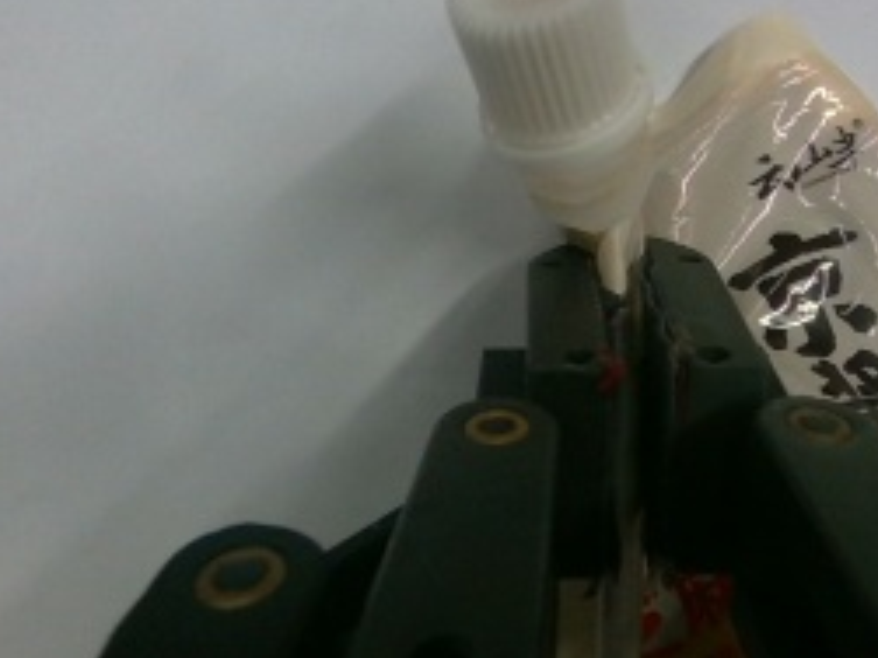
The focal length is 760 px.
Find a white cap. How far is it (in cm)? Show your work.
Location: (585, 120)
Edge pixels: (483, 108), (633, 61)
Span in the image = √((633 − 483)² + (108 − 61)²) = 157 px
Physical span ≈ 1.7 cm
Distance = focal length × physical span / span in the image = 760 × 1.7 / 157 = 8.2 cm
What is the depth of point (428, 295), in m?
0.113
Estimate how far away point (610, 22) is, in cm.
7.6
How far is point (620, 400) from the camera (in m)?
0.079
